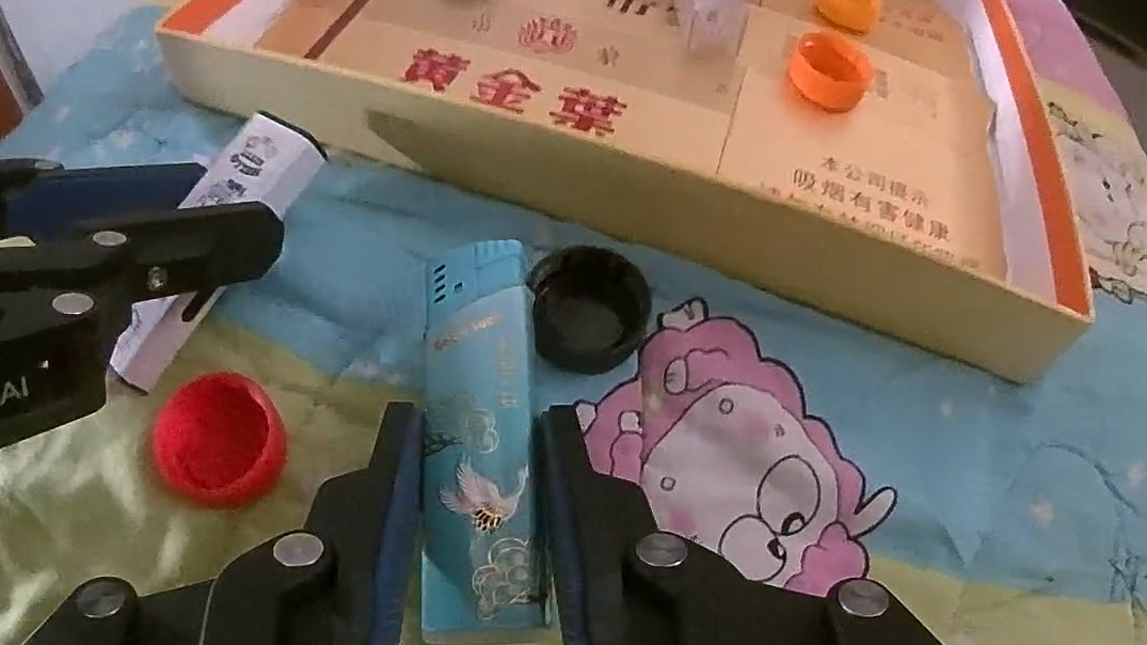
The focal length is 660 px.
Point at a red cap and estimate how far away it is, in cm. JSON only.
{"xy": [214, 438], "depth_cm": 14.1}
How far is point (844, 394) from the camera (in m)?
0.14
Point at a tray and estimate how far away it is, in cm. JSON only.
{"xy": [819, 268], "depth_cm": 14.7}
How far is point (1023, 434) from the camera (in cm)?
13.0
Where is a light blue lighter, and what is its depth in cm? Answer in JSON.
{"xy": [483, 438], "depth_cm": 11.6}
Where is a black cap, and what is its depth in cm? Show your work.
Pixel: (590, 304)
Opposite edges: (584, 246), (599, 373)
Span in pixels = sqrt((599 - 584)**2 + (373 - 246)**2) = 128 px
Real span ~ 3.1 cm
Distance = focal length * real span / span in pixels = 660 * 3.1 / 128 = 16.0 cm
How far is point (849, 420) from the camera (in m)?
0.14
